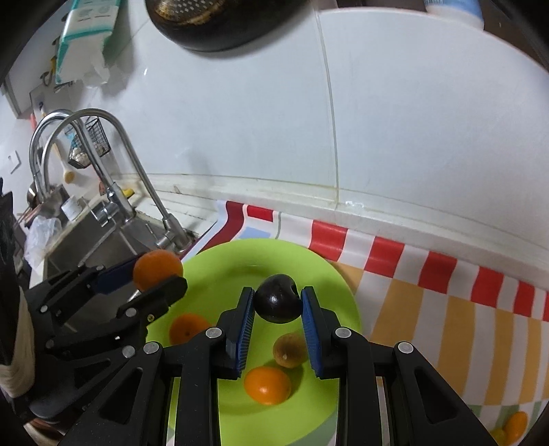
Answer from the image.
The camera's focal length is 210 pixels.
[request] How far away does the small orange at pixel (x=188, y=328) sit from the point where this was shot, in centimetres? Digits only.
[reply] 15.5
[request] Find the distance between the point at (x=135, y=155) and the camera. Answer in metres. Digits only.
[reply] 0.208
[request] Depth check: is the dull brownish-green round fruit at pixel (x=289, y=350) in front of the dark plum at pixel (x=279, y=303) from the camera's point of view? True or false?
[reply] False.
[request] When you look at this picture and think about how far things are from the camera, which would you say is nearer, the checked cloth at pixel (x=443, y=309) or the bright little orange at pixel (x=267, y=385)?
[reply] bright little orange
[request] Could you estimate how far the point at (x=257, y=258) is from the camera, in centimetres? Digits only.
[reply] 23.2
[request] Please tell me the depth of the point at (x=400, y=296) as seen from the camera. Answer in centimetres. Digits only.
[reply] 17.7
